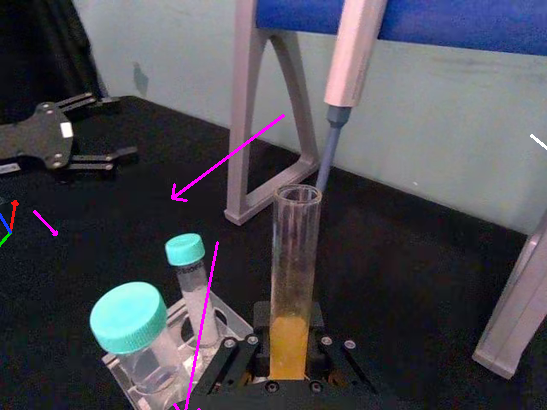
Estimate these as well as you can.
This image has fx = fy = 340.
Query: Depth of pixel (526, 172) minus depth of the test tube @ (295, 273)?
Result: roughly 8.2 inches
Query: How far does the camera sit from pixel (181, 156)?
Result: roughly 21.3 inches
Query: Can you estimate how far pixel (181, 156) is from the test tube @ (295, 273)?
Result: roughly 18.0 inches
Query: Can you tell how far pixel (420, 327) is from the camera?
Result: roughly 11.0 inches
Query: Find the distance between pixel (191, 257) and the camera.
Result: roughly 7.6 inches
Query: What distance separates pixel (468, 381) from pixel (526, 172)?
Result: roughly 8.4 inches
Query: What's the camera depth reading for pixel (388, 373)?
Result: roughly 9.9 inches
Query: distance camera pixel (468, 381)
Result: roughly 9.5 inches
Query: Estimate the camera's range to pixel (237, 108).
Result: roughly 13.4 inches
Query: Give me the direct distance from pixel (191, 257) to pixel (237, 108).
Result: roughly 7.7 inches
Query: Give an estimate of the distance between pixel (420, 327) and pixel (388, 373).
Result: roughly 2.0 inches
